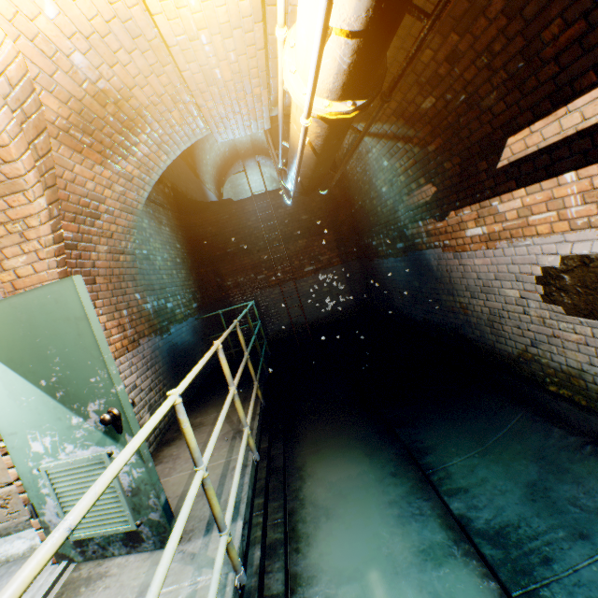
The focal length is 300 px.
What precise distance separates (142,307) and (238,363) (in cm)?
279

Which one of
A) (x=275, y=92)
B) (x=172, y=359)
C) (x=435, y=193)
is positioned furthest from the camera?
(x=172, y=359)

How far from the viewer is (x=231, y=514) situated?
2049 mm

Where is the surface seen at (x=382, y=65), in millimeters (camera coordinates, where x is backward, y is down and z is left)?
(-1722, -1342, -482)

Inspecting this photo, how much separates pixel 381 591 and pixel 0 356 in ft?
11.4

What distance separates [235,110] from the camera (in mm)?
3639

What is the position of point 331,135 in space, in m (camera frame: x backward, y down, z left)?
(-2.15, -1.18, -0.23)

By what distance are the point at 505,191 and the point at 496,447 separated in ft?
8.79

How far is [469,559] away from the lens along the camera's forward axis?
8.18 feet

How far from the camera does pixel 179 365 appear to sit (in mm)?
5363

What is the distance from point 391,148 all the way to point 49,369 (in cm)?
443

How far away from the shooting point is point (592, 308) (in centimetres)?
239

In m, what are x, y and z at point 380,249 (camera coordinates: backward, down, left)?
(-6.93, -1.14, -1.90)

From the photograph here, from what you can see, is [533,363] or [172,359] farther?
[172,359]

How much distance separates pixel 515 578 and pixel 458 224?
3402 millimetres

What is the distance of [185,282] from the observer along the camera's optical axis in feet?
23.0

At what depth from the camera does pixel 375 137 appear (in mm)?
4121

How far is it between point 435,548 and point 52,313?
3647 mm

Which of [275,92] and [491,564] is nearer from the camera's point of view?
[491,564]

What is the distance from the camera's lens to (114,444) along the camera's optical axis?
2164mm

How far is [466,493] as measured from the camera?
115 inches

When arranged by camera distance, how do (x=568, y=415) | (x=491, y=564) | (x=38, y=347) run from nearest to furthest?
(x=38, y=347)
(x=491, y=564)
(x=568, y=415)

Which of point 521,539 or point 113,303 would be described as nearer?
point 521,539
